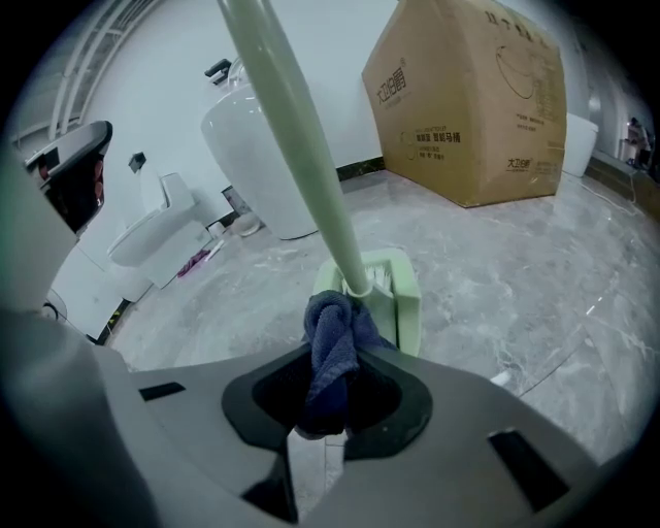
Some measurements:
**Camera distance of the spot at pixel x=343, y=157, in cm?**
89.6 cm

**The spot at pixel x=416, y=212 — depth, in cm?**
39.4 cm

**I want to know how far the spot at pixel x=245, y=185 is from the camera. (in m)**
0.368 m

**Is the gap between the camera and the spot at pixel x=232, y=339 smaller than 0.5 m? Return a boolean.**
True

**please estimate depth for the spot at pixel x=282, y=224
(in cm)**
45.8 cm

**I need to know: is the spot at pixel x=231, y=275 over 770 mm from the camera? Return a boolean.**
False

